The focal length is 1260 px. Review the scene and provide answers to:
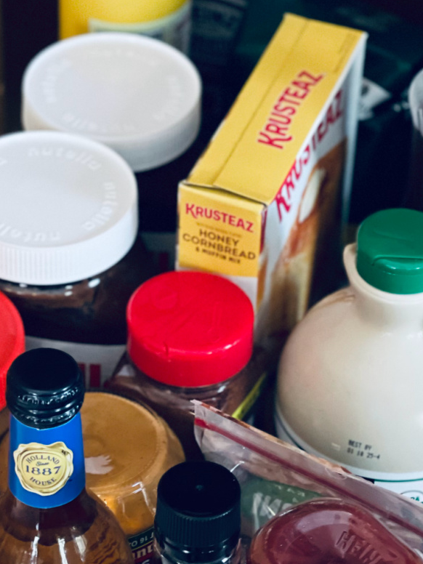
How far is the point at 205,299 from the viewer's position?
71 cm

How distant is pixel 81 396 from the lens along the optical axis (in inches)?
20.9

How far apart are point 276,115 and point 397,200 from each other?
7.4 inches

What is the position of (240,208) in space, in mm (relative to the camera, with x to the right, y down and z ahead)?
(16, -41, 709)

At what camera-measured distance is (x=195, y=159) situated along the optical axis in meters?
0.90

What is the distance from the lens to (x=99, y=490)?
2.12 ft

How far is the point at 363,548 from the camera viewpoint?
0.62 m

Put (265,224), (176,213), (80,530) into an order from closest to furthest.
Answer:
(80,530)
(265,224)
(176,213)

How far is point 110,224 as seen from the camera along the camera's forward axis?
76cm

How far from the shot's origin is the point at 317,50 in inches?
32.5

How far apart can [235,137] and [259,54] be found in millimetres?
175

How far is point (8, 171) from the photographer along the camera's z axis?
80 cm

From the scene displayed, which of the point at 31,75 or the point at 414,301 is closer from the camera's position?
the point at 414,301

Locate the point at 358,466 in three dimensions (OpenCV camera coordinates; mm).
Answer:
(82, 102, 700)

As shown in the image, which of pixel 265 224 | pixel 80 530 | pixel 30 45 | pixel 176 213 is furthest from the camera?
pixel 30 45

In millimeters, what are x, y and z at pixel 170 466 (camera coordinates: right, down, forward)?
(-22, 99, 676)

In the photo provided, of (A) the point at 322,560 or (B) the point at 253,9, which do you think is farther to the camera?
(B) the point at 253,9

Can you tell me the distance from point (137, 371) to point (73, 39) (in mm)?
290

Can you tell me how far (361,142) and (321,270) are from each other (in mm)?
98

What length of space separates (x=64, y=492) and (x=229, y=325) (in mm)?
176

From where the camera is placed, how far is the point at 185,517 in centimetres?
53

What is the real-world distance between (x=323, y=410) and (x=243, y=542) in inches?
3.4

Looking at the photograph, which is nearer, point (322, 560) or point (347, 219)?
point (322, 560)
